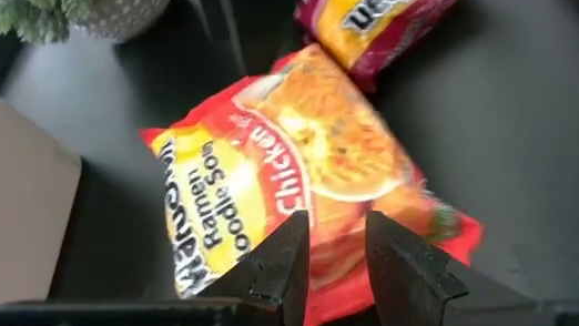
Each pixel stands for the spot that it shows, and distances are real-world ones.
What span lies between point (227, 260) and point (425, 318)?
86mm

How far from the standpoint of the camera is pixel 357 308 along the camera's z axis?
0.127 meters

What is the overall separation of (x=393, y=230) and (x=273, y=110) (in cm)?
8.9

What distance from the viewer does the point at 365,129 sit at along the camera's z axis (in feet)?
0.456

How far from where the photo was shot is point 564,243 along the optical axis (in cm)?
12.8

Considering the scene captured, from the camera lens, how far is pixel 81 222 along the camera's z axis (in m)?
0.227

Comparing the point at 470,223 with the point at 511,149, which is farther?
the point at 511,149

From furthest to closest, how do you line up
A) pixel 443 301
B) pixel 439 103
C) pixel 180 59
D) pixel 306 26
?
pixel 180 59, pixel 306 26, pixel 439 103, pixel 443 301

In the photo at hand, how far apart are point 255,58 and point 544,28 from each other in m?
0.145

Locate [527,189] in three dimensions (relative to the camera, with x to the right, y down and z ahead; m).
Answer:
(0.097, 0.011, 0.141)

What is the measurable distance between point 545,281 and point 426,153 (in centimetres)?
6.8

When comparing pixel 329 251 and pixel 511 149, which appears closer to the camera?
pixel 329 251

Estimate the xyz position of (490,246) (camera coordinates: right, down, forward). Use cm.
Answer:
(7.9, 3.3, 13.7)

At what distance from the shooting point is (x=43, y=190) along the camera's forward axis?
0.697 feet

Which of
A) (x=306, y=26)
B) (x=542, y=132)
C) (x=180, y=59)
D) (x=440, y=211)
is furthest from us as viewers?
(x=180, y=59)

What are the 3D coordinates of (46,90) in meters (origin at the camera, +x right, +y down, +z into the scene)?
(-0.212, -0.063, 0.320)

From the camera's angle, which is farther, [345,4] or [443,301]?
[345,4]

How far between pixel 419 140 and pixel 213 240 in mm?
104

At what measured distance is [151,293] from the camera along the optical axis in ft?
0.603

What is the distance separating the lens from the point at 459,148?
0.159 metres

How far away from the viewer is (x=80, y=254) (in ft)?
0.705

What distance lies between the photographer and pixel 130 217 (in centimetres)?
21.3

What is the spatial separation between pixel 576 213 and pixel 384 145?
78 mm
